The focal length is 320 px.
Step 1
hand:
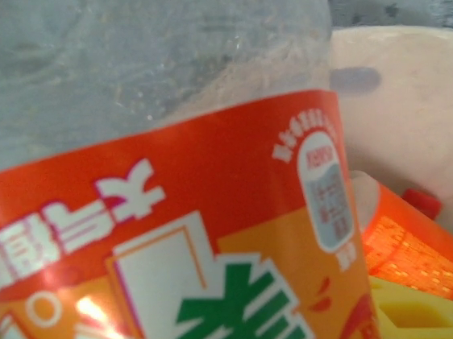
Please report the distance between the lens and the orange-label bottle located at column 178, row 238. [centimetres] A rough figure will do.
about 4 cm

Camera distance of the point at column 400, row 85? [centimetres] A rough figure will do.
about 19 cm

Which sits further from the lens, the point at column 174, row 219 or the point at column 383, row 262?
the point at column 383, row 262

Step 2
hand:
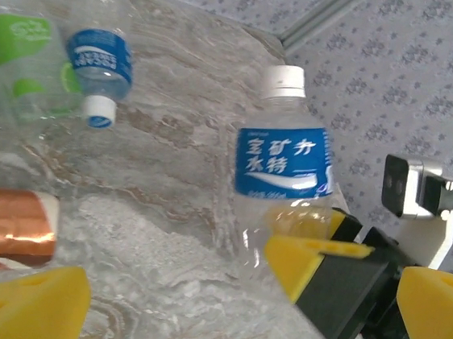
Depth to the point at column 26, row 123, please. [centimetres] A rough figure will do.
about 25 cm

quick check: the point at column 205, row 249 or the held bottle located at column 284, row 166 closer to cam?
the held bottle located at column 284, row 166

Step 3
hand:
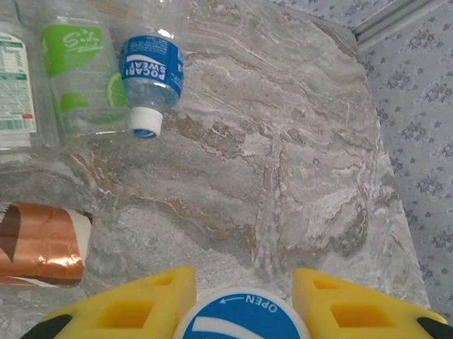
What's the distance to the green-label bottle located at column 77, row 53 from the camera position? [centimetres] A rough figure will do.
about 26 cm

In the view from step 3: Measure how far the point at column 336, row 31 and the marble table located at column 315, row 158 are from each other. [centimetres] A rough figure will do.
about 30 cm

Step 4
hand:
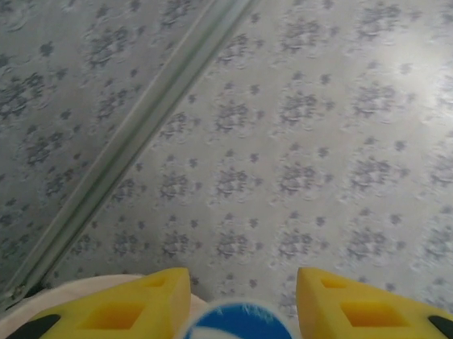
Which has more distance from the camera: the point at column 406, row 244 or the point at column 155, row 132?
the point at column 155, row 132

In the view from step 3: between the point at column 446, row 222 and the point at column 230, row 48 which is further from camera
the point at column 446, row 222

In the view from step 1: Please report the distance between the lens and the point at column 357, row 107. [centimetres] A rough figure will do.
about 21 cm

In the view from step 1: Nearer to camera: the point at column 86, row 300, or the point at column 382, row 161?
the point at column 86, row 300

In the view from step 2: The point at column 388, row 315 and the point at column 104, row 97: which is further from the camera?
the point at column 104, row 97

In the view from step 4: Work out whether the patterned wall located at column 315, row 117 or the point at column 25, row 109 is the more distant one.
the patterned wall located at column 315, row 117

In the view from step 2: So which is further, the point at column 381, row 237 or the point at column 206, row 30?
the point at column 206, row 30

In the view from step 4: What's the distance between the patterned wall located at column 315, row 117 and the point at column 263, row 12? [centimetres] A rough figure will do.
about 14 cm

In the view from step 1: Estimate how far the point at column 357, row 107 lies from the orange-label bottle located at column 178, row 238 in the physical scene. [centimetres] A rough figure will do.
about 20 cm

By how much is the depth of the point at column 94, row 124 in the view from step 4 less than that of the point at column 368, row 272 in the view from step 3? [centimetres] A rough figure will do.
12 cm

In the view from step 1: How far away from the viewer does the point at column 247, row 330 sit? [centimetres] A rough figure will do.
about 4 cm

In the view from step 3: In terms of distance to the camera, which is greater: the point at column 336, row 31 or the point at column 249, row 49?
the point at column 336, row 31

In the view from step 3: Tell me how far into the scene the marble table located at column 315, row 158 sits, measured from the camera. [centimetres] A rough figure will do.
about 49 cm

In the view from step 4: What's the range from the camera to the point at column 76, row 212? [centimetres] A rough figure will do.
about 48 cm

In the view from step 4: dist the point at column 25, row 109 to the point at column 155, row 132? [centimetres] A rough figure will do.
about 19 cm

